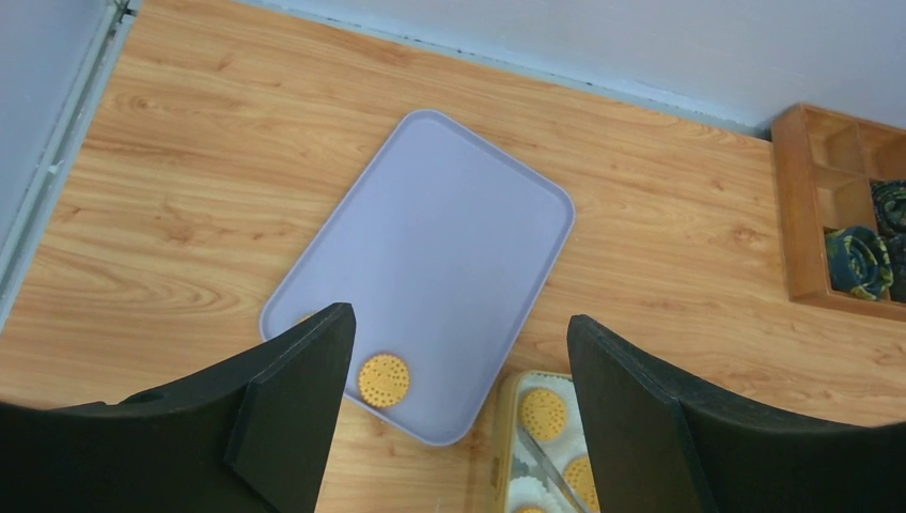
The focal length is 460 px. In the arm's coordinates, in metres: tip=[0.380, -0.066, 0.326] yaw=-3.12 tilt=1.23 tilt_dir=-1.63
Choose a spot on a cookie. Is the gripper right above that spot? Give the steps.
Cookie: at (381, 374)
Going straight down, the gripper lands at: (391, 388)
Gap right in the image: about -0.011 m
Gap up in the image: about 0.012 m
Image right, in the arm's axes = (cos(yaw), sin(yaw)) = (cos(-3.12), sin(-3.12)) = (-1.000, -0.022)
Image up, in the arm's axes = (-sin(yaw), cos(yaw)) = (0.022, -1.000)
Move = gap right * image right + gap up * image up = -0.011 * (-1.000, -0.022) + 0.012 * (0.022, -1.000) = (0.011, -0.012) m
New position = tip + move = (0.380, -0.066) + (0.011, -0.012) = (0.391, -0.078) m
Distance to move = sqrt(0.011^2 + (-0.012)^2) = 0.016 m
Lined up (within 0.02 m)? 0.016 < 0.02, so yes
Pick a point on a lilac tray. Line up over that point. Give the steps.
Lilac tray: at (435, 246)
Going straight down, the gripper lands at: (391, 388)
Gap right in the image: about 0.035 m
Gap up in the image: about 0.144 m
Image right, in the arm's axes = (cos(yaw), sin(yaw)) = (cos(-3.12), sin(-3.12)) = (-1.000, -0.022)
Image up, in the arm's axes = (-sin(yaw), cos(yaw)) = (0.022, -1.000)
Move = gap right * image right + gap up * image up = 0.035 * (-1.000, -0.022) + 0.144 * (0.022, -1.000) = (-0.032, -0.145) m
New position = tip + move = (0.380, -0.066) + (-0.032, -0.145) = (0.348, -0.211) m
Distance to move = sqrt((-0.032)^2 + (-0.145)^2) = 0.148 m
Lined up before moving (within 0.02 m)? 0.148 >= 0.02, so no
